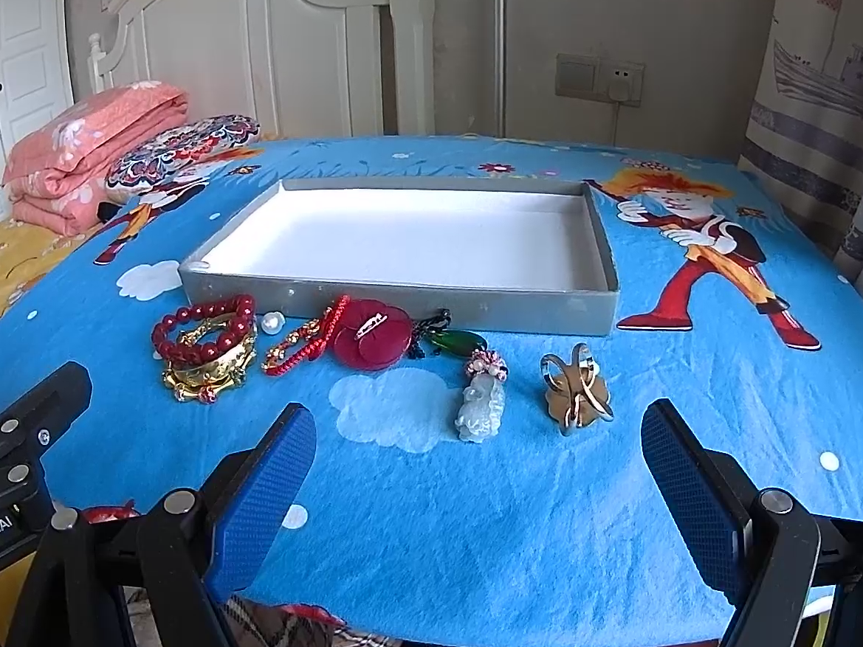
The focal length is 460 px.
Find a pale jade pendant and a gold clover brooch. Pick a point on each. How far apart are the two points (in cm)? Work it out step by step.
Pale jade pendant: pixel (481, 407), depth ≈ 20.6 cm
Gold clover brooch: pixel (577, 392), depth ≈ 20.8 cm
Offset across the image ≈ 4.6 cm
Depth offset = 20.8 - 20.6 = 0.2 cm
Straight-line distance = √(offset across the image² + depth offset²) = √(4.6² + 0.2²) = 4.6 cm
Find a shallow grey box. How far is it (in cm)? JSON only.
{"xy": [404, 300], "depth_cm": 25.7}
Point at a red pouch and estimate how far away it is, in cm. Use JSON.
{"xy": [374, 344], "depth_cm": 23.3}
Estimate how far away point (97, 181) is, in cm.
83.7
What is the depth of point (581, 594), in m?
0.14
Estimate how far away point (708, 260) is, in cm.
34.3
